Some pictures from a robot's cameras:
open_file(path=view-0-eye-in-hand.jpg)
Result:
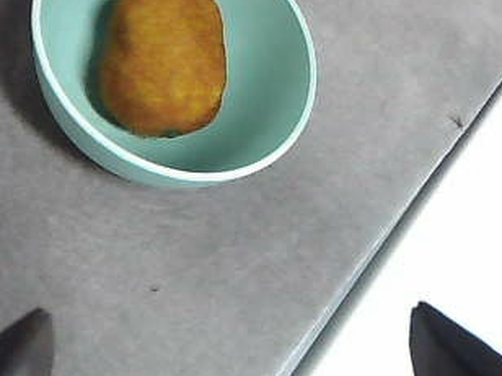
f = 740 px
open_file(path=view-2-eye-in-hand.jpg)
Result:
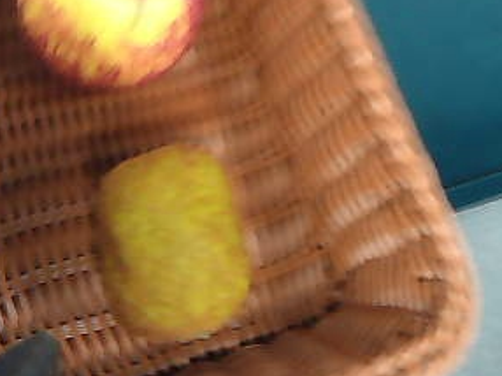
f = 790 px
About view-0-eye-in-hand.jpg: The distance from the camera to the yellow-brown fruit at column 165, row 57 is 30.2 cm.
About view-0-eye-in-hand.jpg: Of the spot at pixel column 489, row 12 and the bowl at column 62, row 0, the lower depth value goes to the bowl at column 62, row 0.
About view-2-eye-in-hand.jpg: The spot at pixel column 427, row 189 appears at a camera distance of 29.1 cm.
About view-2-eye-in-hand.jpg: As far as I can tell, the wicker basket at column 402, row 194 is 29.6 cm from the camera.
